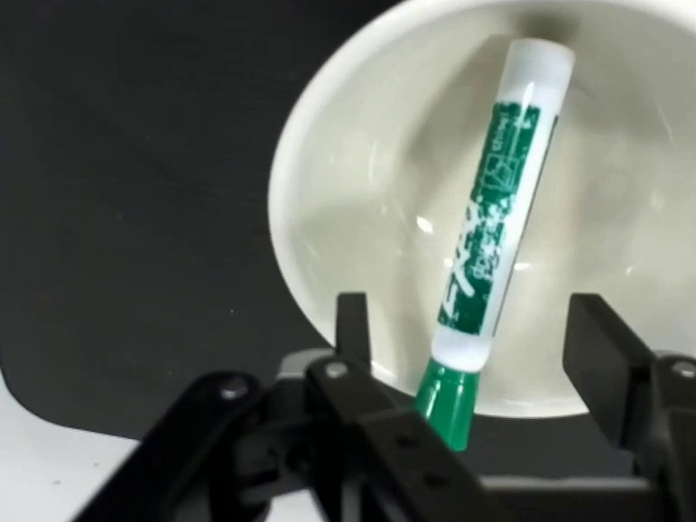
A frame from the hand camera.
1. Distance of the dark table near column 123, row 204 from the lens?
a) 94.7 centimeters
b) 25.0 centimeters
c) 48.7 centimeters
b
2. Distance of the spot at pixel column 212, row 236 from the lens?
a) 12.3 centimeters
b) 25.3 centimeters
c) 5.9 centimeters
b
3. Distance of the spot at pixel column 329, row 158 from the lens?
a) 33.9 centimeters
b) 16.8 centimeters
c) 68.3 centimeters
b
